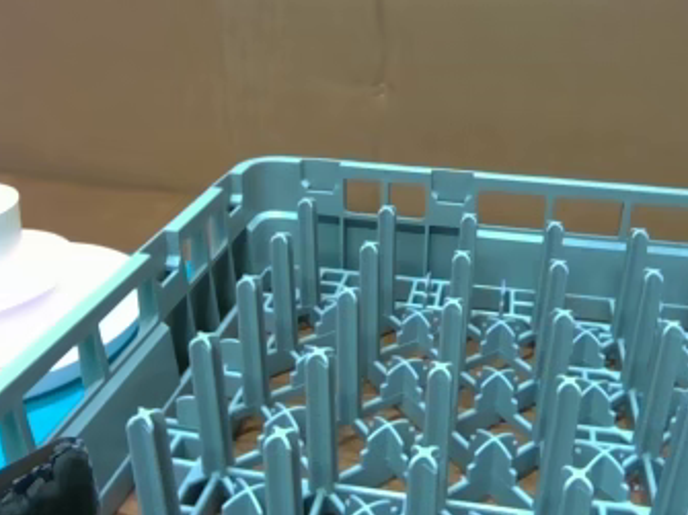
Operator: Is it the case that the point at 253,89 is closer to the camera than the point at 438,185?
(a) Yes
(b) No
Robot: b
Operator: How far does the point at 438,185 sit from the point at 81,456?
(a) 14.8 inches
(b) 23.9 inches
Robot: a
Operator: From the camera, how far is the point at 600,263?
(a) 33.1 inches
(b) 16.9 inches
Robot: b
